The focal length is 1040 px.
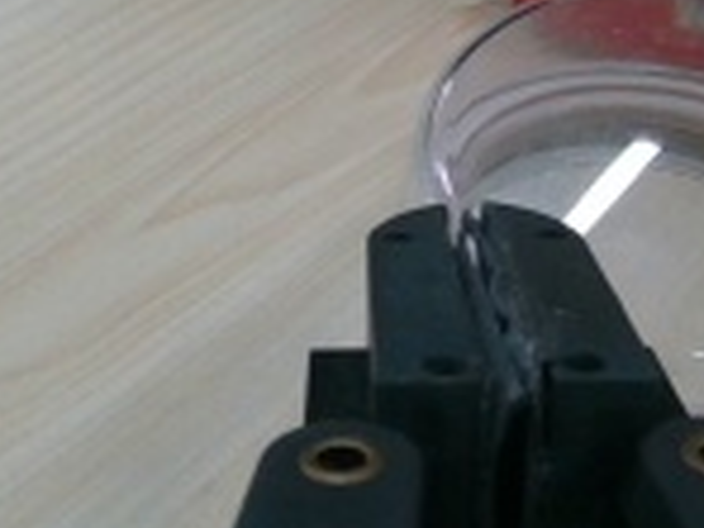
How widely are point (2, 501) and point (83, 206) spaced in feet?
0.301

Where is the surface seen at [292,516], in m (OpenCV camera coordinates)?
(-0.004, 0.016, 0.067)

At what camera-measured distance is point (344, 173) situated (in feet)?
0.982

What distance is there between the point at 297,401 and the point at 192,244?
0.193 ft

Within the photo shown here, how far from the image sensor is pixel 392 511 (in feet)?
0.222

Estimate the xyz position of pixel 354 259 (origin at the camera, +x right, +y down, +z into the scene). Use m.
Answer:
(0.001, -0.001, 0.276)

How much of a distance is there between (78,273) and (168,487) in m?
0.070

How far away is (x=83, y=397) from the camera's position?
24.1 centimetres

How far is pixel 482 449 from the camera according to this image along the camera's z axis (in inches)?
3.19

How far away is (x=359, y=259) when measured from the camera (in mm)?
276

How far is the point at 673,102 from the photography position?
172 millimetres

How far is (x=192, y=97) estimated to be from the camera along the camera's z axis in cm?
32.2

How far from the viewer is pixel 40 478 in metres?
0.226

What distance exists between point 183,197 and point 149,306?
41 millimetres

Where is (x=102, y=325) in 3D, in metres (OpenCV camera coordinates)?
(-0.061, 0.015, 0.256)

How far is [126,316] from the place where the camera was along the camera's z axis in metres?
0.259
